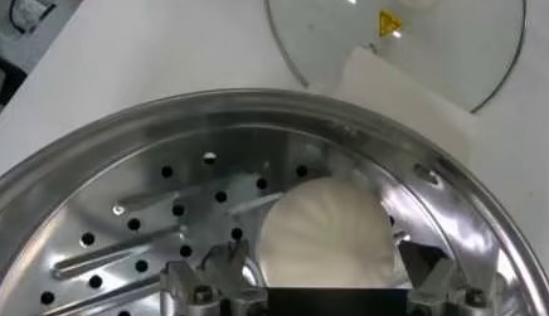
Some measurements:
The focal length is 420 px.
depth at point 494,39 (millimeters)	436
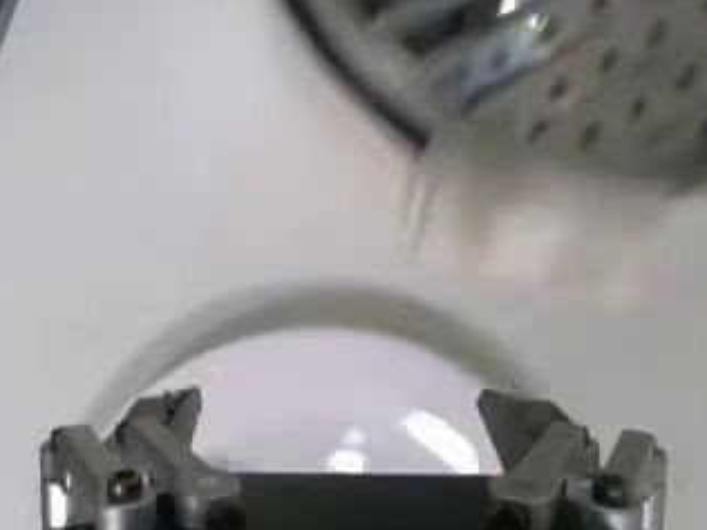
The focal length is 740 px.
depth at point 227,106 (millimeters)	440
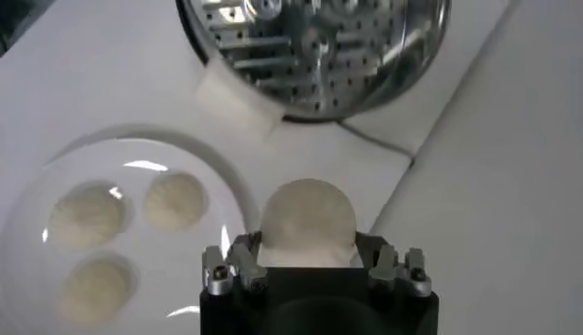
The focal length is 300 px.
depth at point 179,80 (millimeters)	456
